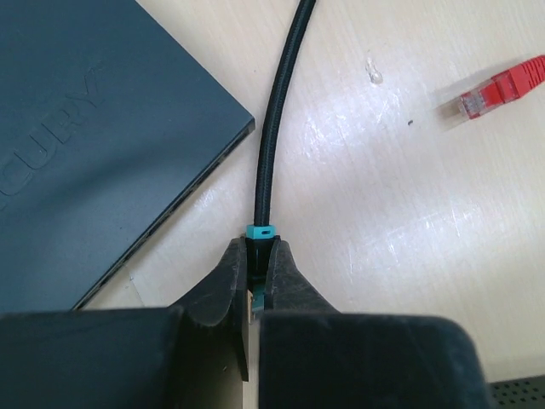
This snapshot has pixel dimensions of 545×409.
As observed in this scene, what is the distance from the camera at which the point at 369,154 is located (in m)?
0.147

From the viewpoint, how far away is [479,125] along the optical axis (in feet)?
0.488

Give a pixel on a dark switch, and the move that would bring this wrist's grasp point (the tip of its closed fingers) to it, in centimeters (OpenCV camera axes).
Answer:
(94,145), offset (-5.9, -3.9, -3.1)

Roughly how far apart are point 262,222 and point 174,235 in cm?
4.0

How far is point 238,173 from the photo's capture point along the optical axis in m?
0.145

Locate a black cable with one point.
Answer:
(277, 111)

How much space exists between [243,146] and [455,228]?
0.103m

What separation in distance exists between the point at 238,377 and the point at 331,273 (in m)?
0.066

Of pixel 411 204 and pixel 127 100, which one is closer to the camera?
pixel 127 100

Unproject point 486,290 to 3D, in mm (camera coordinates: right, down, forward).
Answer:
(100, 38, 155)

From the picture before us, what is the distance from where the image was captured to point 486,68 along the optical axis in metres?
0.147

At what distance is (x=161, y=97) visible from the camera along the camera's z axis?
118 millimetres

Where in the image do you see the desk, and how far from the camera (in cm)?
[383,221], 15.0 cm

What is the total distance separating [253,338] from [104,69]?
122 millimetres

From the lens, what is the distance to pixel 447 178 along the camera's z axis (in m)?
0.150

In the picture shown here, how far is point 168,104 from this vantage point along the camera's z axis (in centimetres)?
11.8

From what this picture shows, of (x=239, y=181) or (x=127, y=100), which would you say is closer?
(x=127, y=100)

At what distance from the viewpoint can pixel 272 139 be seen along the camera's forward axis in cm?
13.9

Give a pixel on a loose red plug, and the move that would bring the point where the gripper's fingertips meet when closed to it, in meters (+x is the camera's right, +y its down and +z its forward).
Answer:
(498,89), offset (0.098, -0.065, -0.014)

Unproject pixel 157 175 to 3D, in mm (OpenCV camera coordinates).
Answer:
(-42, -12, 120)

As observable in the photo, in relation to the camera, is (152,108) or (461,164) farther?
(461,164)
